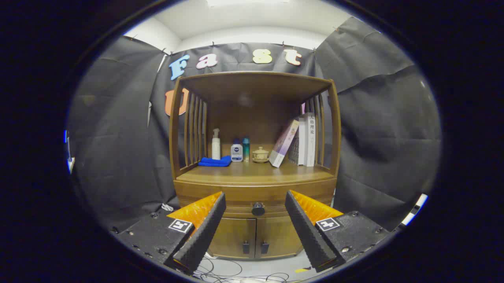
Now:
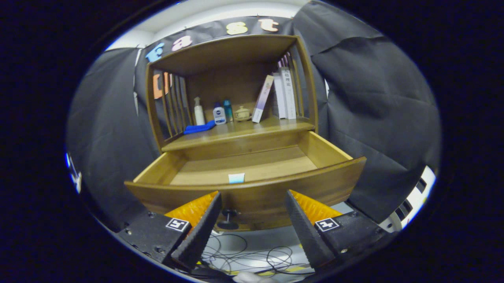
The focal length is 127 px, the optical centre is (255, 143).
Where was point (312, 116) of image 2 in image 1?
[332, 167]
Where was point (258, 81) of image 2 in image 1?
[280, 121]
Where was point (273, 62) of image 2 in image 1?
[297, 103]
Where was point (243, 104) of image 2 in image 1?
[263, 145]
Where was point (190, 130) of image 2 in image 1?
[206, 163]
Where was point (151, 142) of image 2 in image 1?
[155, 158]
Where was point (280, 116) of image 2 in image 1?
[299, 163]
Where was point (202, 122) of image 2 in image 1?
[218, 156]
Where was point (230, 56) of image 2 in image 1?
[260, 93]
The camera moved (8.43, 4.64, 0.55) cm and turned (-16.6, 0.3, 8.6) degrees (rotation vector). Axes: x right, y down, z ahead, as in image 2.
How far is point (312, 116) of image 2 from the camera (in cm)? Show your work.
Match in image 1: (332, 167)
Lens distortion: too large to triangulate
Estimated depth ≈ 38.1 cm
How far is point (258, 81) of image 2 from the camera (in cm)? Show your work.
Match in image 1: (280, 121)
Lens distortion: too large to triangulate
Estimated depth ≈ 63.0 cm
